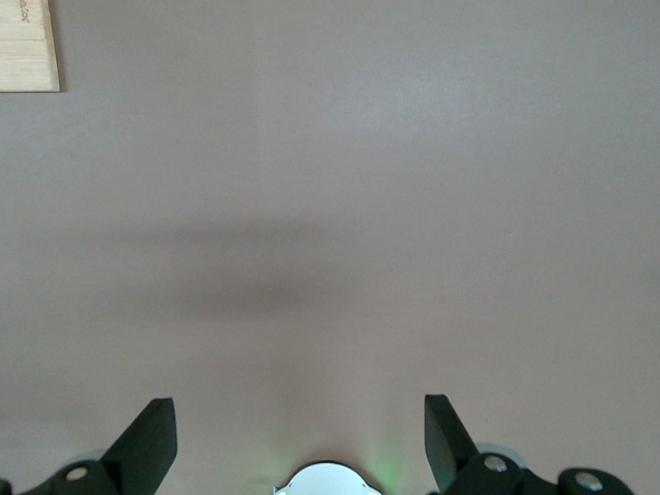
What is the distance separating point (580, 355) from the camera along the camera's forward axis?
2.180ft

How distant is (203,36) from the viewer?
570 millimetres

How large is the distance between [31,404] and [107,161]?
1.449ft

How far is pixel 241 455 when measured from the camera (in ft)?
2.364

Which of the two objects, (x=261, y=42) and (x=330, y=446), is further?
(x=330, y=446)

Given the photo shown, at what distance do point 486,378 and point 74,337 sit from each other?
0.666 m

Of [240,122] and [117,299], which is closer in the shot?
[240,122]

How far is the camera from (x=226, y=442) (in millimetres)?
716

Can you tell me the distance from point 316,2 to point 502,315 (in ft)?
1.717

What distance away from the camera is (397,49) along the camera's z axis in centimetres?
56.8

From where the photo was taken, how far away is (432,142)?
595 millimetres

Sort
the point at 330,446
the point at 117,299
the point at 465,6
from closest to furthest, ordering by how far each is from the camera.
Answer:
the point at 465,6, the point at 117,299, the point at 330,446

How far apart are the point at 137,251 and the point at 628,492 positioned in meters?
0.657

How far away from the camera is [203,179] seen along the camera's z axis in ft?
2.014

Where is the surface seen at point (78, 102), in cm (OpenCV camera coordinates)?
(-35.6, -20.5, 59.3)

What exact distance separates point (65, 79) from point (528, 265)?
71.8 cm

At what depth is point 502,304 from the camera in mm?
648

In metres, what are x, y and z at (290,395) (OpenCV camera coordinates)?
(-0.065, 0.243, 0.692)

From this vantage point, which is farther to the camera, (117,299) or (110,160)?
(117,299)

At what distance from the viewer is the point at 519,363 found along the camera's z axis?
2.198 ft

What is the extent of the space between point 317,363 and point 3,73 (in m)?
0.613

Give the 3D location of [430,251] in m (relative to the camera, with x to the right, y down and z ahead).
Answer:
(0.150, 0.006, 0.631)

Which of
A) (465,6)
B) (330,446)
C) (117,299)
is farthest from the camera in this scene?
(330,446)
